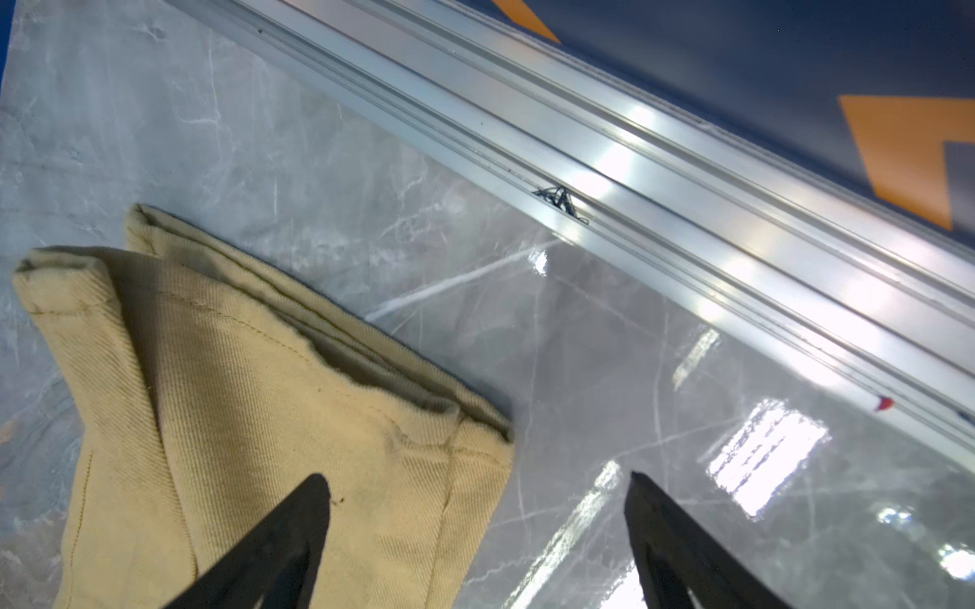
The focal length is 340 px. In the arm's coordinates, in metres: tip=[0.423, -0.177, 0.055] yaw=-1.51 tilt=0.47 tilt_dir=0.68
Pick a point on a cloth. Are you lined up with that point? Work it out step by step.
Cloth: at (235, 387)
Going straight down, the gripper lands at: (509, 426)
Error right in the image ≈ -0.127 m
Error up in the image ≈ 0.006 m
Image right, in the arm's axes = (cos(yaw), sin(yaw)) = (cos(-1.51), sin(-1.51)) = (0.061, -0.998)
Image up, in the arm's axes = (-sin(yaw), cos(yaw)) = (0.998, 0.061)
Move = error right × image right + error up × image up = -0.127 × (0.061, -0.998) + 0.006 × (0.998, 0.061) = (-0.002, 0.127) m
New position = tip + move = (0.423, -0.177) + (-0.002, 0.127) = (0.421, -0.050) m
Length of the move = √((-0.002)² + 0.127²) = 0.127 m
Lined up (within 0.02 m)? 0.127 ≥ 0.02, so no
